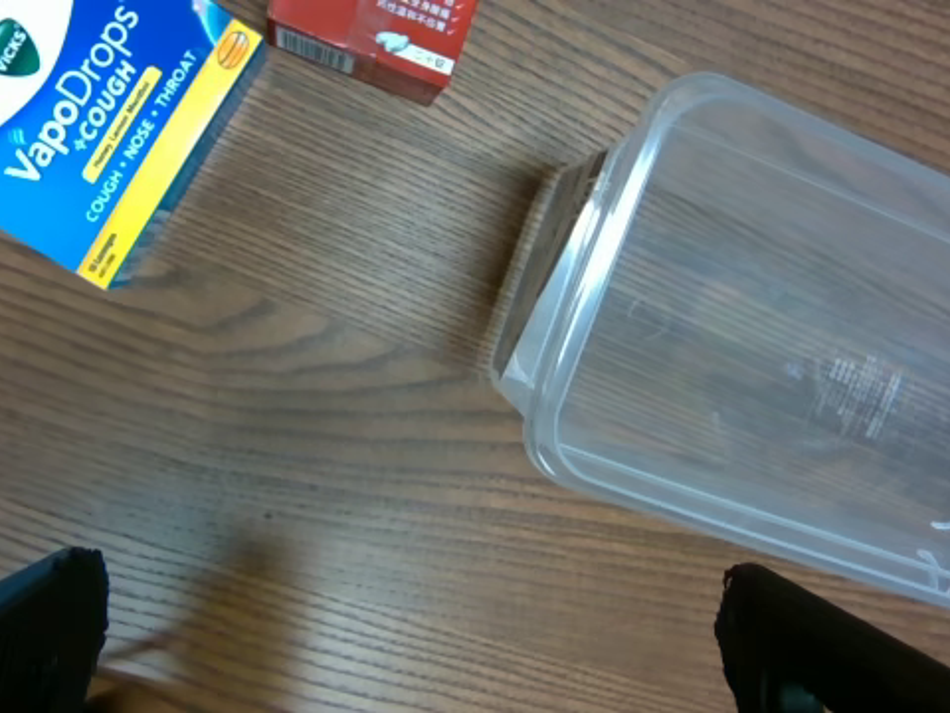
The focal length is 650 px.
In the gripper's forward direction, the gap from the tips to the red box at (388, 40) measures 197 mm.
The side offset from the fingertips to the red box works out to 8 mm to the left.
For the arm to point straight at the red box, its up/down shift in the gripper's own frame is 74 mm up.
